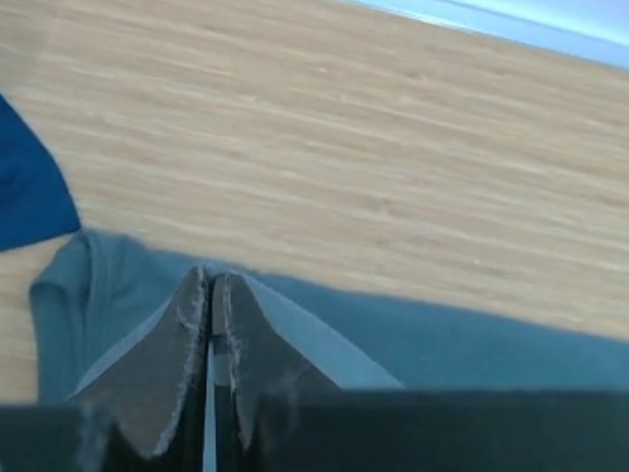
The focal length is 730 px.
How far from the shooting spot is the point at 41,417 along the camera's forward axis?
1.29 inches

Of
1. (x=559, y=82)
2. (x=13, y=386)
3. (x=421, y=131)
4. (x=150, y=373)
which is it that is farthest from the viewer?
(x=559, y=82)

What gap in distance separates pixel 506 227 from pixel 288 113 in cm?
17.0

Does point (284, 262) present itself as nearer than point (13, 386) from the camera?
No

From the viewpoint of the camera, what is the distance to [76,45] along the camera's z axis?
1.558 feet

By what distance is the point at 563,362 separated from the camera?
1.612 feet

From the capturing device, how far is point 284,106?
0.50m

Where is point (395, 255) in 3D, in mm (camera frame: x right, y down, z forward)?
(52, 12, 487)

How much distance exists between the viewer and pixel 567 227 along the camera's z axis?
53.1cm

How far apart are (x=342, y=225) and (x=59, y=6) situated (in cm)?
24.7

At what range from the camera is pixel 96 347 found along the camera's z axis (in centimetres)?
41.1

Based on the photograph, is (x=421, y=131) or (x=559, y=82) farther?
(x=559, y=82)

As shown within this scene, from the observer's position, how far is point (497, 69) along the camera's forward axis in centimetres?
56.4

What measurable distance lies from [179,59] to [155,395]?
17.29 inches

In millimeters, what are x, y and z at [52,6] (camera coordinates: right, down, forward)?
(-182, -160, 479)

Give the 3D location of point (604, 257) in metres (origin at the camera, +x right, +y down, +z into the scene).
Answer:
(0.201, 0.014, 0.531)

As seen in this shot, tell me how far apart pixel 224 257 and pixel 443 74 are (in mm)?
224

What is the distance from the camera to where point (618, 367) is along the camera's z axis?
50.1cm

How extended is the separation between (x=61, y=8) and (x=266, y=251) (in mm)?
222

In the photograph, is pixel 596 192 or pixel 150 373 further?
pixel 596 192

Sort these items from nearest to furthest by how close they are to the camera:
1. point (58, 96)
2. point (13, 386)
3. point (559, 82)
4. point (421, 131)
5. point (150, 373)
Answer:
point (150, 373) → point (13, 386) → point (58, 96) → point (421, 131) → point (559, 82)

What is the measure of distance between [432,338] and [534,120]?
19.4cm

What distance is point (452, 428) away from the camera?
0.115 feet
